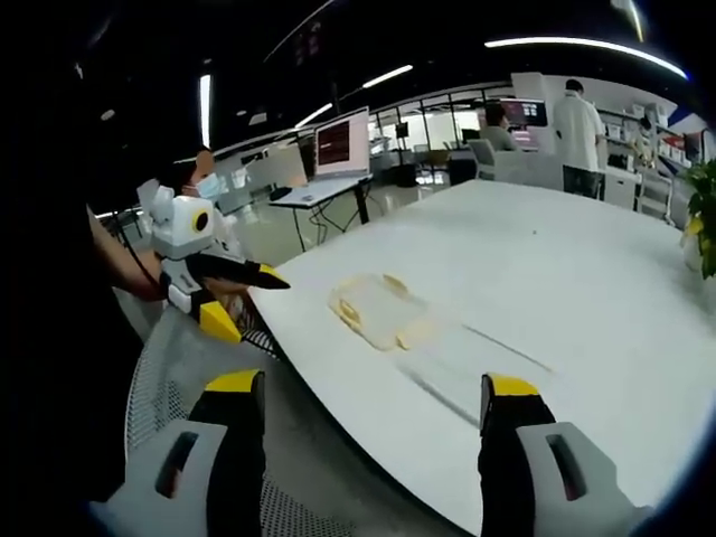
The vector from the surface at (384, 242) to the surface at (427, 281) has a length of 23.0 centimetres.
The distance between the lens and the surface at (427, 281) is 43.0 centimetres.
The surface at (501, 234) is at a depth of 53.6 centimetres.
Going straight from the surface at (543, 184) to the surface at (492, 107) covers 149.3 centimetres.
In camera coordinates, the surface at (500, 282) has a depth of 37.5 centimetres.
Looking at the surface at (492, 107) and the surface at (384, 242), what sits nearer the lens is the surface at (384, 242).
